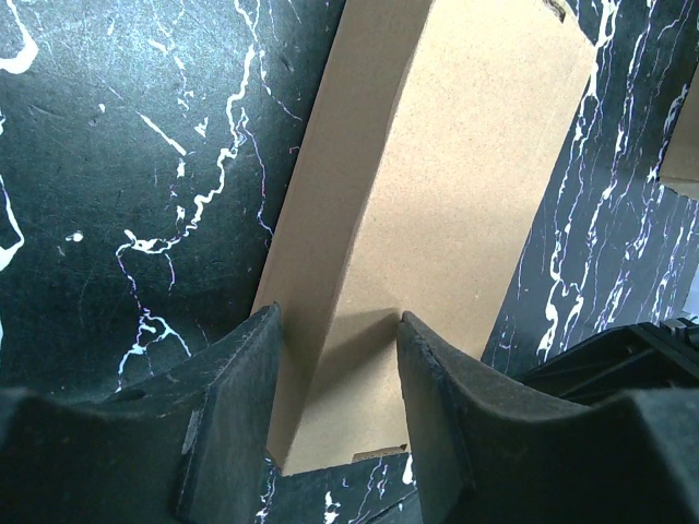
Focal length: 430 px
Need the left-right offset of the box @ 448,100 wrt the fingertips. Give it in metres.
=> From here, 0.035 meters to the right.
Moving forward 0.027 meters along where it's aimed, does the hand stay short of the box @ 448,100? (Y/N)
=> Y.
